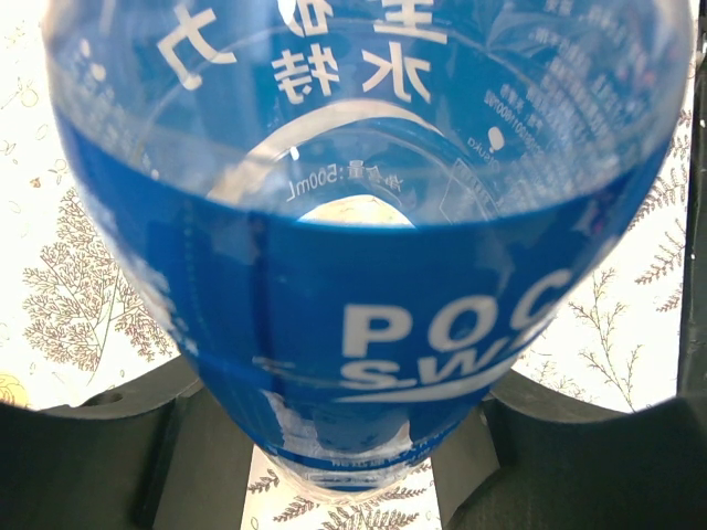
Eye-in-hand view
(1) Along the viewing direction, how far away is the point at (50, 189)? I need it in cm.
Solution: 21 cm.
(2) From this vantage point, how far off is the point at (39, 331)? I need it in cm.
Solution: 21 cm.
(3) Can you see whether the point at (510, 442) or the point at (49, 361) is farther from the camera?
Solution: The point at (49, 361).
(4) what is distance of the point at (607, 308) to the camera
I need it in cm.
Solution: 23 cm.
(5) How far away does the point at (644, 285) sit from the point where this was shot? I need it in cm.
Solution: 23 cm.
(6) What's the distance to the point at (92, 260) from the camera position? I need it in cm.
Solution: 21 cm.
